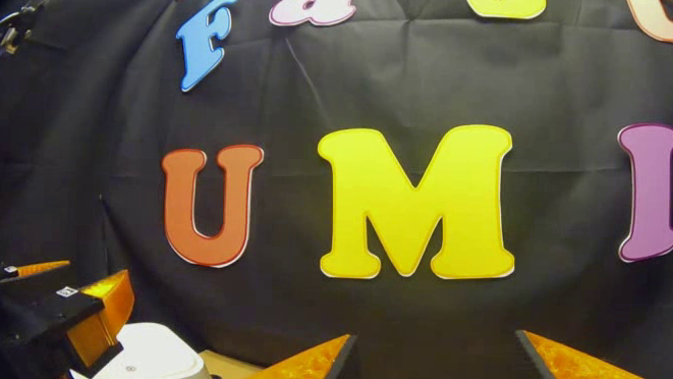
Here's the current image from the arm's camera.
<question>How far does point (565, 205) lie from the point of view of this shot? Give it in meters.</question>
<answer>0.444 m, roughly.</answer>
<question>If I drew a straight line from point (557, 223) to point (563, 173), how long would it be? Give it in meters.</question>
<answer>Roughly 0.100 m.</answer>
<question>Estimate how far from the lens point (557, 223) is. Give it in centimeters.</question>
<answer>About 44.6 cm from the camera.</answer>
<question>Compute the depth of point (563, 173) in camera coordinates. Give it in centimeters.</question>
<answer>Estimated at 45.1 cm.</answer>
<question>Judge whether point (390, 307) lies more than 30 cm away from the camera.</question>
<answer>yes</answer>
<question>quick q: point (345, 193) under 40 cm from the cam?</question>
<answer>no</answer>
